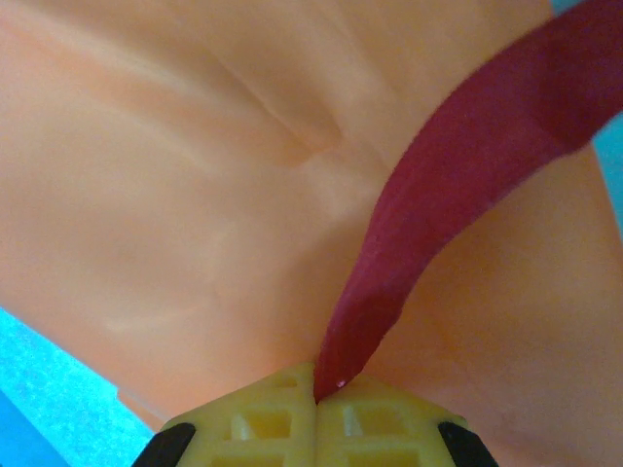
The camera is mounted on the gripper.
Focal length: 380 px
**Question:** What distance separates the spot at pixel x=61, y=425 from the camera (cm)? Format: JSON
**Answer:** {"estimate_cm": 42}

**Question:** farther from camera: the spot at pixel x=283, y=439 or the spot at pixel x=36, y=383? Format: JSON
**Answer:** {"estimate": "spot at pixel x=36, y=383"}

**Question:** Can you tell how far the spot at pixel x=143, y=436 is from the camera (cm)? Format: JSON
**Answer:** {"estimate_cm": 31}

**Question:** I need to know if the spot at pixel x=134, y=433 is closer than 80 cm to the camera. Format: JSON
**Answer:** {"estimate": true}

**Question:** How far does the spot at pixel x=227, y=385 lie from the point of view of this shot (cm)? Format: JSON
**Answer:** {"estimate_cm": 11}

